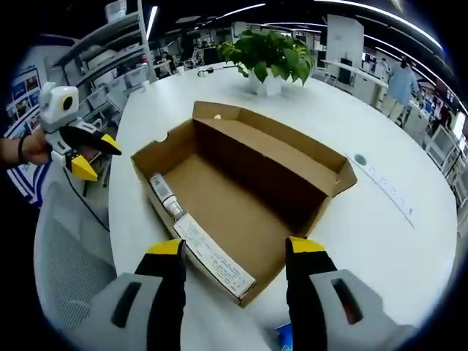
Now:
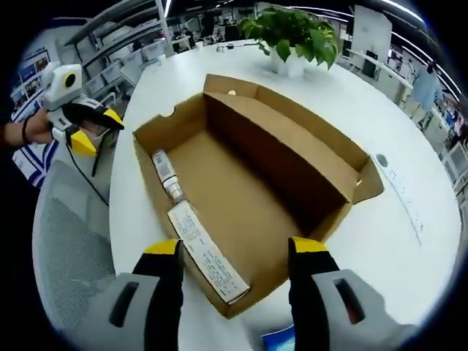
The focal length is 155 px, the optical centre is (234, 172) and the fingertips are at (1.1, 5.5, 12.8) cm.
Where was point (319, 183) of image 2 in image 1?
[301, 186]
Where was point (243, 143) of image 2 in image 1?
[232, 162]
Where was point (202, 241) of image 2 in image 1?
[207, 246]
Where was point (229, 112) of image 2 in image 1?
[217, 135]
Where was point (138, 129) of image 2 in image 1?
[136, 154]
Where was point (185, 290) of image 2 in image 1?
[189, 289]
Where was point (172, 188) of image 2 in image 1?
[172, 206]
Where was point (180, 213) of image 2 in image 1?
[185, 225]
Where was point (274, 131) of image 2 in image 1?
[258, 147]
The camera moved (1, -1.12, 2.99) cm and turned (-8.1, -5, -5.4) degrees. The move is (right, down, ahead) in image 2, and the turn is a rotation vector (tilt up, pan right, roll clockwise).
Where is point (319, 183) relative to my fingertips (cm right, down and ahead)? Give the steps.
Match in image 1: (301, 186)
Lens distortion: noticeable, but triangulation still works here
Corrected for the turn = (301, 186) rotated by (8.1, 5, 5.4) degrees = (317, 171)
Shift in y = 171 - 183 = -12 px
Pixels from centre = 171 - 172 = -1 px
Depth = (focal length * move down - pixels from centre * move ahead) / shift = (155 * (-1.12) - (-1) * 2.99) / (-12) = (-173.6 - (-2.99)) / (-12) = -170.61 / (-12) = 14.2 cm
Right of the camera: about 8.7 cm
Down from the camera: about 1.2 cm
Offset = (right, down, depth) - fingertips = (8.7, 1.2, 14.2) - (1.1, 5.5, 12.8) = (7.6, -4.3, 1.4) cm
Between the fingers? no
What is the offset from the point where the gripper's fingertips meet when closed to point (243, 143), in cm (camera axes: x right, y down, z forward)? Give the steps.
Match in image 1: (232, 162)
Lens distortion: small
Corrected for the turn = (232, 162) rotated by (8.1, 5, 5.4) degrees = (248, 140)
Shift in x = 248 - 243 = 5 px, too small to triangulate
Depth: about 24.5 cm
Right of the camera = (x - centre x) * depth / focal length = (243 - 234) * 24.5 / 155 = 1.4 cm
Down from the camera = (y - centre y) * depth / focal length = (143 - 172) * 24.5 / 155 = -4.6 cm
Offset = (right, down, depth) - fingertips = (1.4, -4.6, 24.5) - (1.1, 5.5, 12.8) = (0.3, -10.1, 11.7) cm
Between the fingers? no
